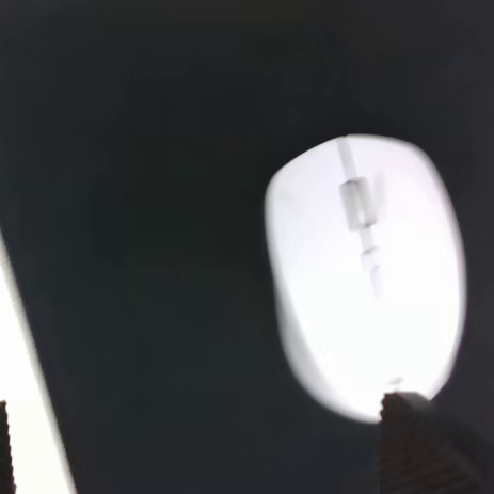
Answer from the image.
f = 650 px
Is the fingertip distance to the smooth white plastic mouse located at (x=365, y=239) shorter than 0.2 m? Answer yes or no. Yes.
